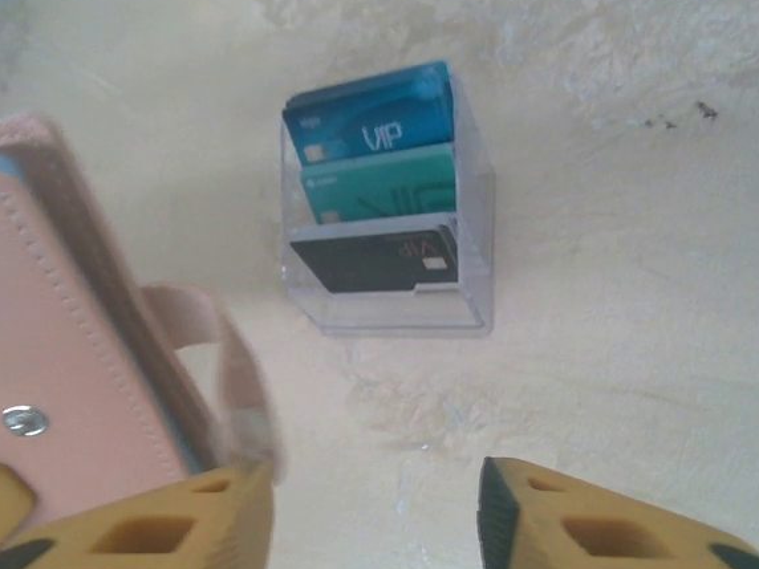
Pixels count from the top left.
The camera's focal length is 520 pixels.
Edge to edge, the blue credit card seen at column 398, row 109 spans 1.4 inches.
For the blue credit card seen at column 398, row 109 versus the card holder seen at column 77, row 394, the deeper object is the blue credit card.
